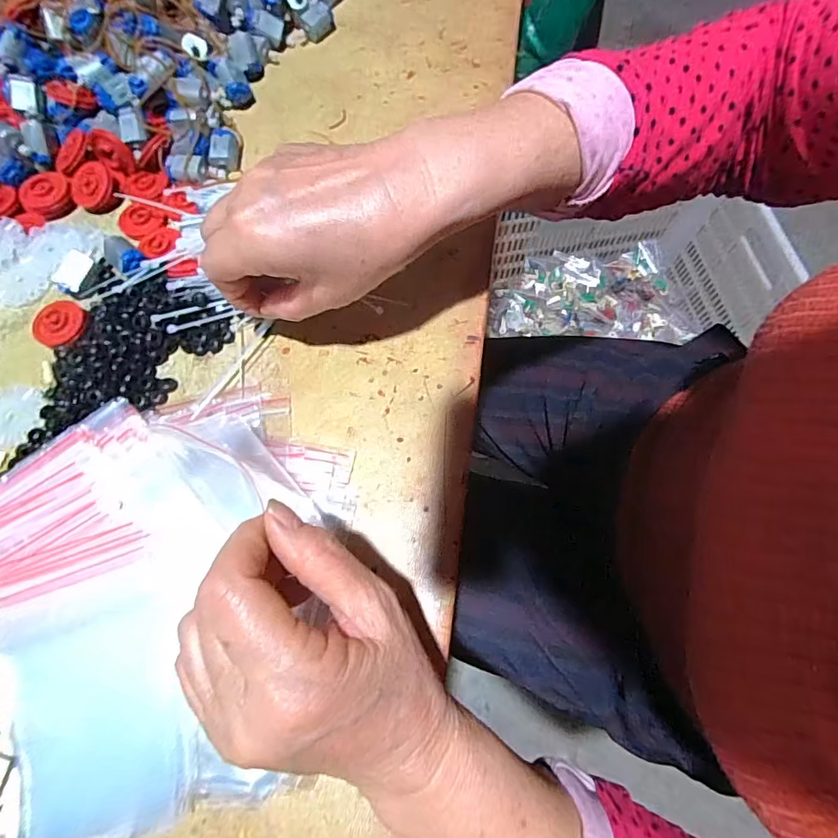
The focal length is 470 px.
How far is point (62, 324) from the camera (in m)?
0.30
